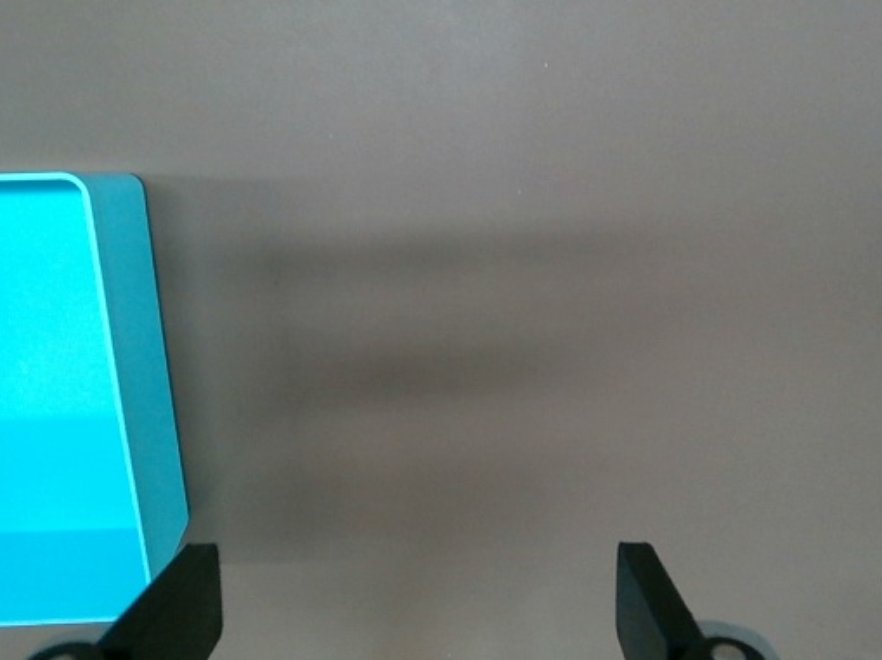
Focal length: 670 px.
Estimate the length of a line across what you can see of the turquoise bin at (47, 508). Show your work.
Actual size ≈ 32.7 cm
Opposite edges: (45, 174), (45, 622)
Size in the image = 622 − 174 = 448 px
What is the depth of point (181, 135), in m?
0.48
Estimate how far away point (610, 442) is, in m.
0.57
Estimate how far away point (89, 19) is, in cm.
45.8
